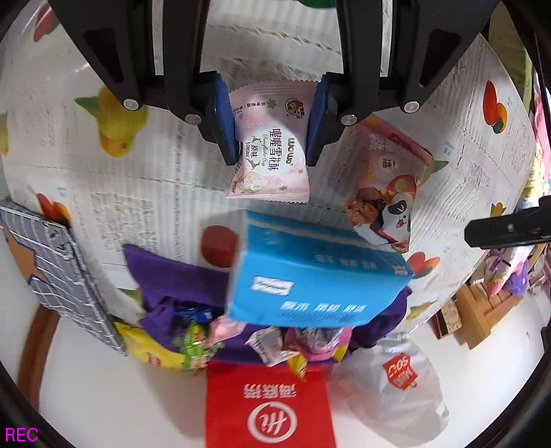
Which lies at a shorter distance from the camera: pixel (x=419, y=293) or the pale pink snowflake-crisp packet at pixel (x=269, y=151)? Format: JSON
{"result": "pale pink snowflake-crisp packet at pixel (x=269, y=151)"}
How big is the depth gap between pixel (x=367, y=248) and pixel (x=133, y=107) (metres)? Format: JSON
{"result_m": 0.105}
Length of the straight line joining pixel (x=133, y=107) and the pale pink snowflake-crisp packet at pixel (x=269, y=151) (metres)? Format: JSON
{"result_m": 0.066}
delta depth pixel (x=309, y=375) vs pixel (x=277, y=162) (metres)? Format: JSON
{"result_m": 0.216}
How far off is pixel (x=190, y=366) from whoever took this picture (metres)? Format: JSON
{"result_m": 0.193}
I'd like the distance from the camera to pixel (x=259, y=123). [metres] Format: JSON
{"result_m": 0.093}
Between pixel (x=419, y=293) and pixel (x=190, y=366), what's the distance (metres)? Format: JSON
{"result_m": 0.371}
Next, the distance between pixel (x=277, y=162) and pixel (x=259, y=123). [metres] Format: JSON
{"result_m": 0.022}
